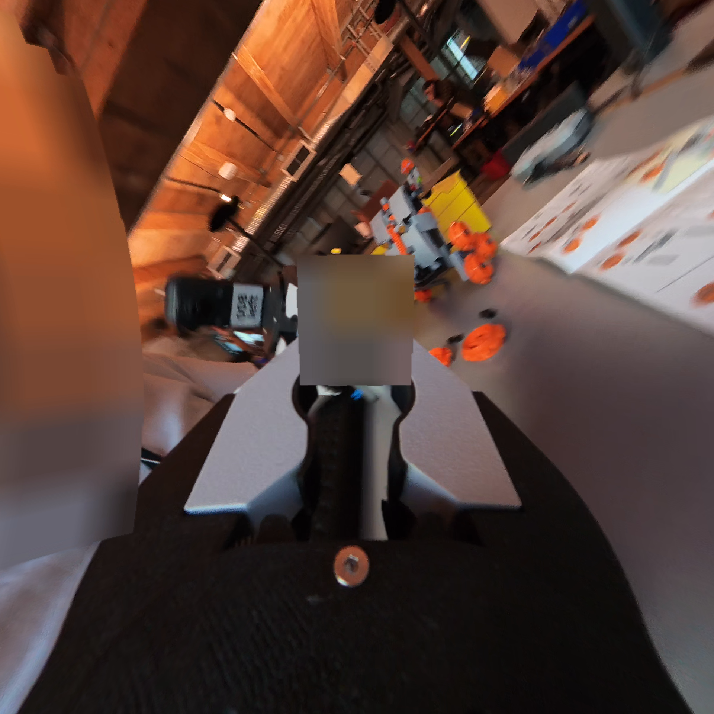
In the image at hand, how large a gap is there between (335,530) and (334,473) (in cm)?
6.1

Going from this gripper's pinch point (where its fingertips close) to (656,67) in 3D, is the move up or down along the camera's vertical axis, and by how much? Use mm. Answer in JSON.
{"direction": "up", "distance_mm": 390}

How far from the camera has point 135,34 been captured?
218.4 centimetres

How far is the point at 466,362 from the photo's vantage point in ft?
0.914

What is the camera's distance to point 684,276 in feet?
0.534

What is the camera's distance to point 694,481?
0.360ft

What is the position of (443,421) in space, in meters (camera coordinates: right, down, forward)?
(0.024, 0.018, 0.083)

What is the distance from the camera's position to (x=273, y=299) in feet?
0.877

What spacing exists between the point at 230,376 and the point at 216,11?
3.219 metres

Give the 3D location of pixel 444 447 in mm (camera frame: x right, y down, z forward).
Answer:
(22, 23, 76)

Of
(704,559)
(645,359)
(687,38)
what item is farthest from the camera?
(687,38)

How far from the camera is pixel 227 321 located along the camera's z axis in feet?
0.892

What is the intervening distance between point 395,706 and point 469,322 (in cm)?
32.2

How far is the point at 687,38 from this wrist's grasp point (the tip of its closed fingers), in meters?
0.651

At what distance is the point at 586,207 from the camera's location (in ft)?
0.922

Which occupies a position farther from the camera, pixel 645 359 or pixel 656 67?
pixel 656 67

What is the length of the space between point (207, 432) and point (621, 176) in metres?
0.386

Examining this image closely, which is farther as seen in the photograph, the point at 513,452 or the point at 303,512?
the point at 303,512

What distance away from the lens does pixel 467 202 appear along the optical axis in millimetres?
475

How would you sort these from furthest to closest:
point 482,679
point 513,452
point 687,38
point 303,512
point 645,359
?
1. point 687,38
2. point 303,512
3. point 645,359
4. point 513,452
5. point 482,679

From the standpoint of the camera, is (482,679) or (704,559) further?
(704,559)

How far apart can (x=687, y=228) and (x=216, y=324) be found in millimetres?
338

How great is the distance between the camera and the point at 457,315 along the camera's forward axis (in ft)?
1.194

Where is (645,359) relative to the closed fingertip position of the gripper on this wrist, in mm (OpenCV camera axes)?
(149, 14, 0)

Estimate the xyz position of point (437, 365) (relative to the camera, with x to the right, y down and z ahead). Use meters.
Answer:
(0.029, 0.003, 0.107)

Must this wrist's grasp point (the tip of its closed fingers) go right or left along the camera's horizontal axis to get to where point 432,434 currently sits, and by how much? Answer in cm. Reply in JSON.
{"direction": "right", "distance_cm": 2.2}

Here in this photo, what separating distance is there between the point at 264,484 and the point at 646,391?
17.6 cm
